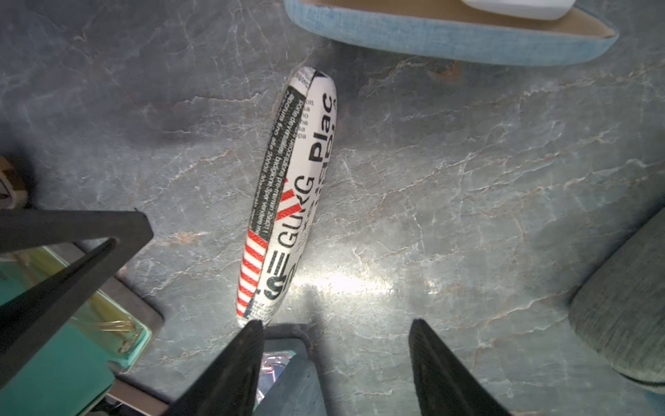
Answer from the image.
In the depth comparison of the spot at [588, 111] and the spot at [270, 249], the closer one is the spot at [270, 249].
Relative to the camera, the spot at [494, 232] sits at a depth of 6.8 inches.
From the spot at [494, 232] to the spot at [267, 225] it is 6.4 inches.
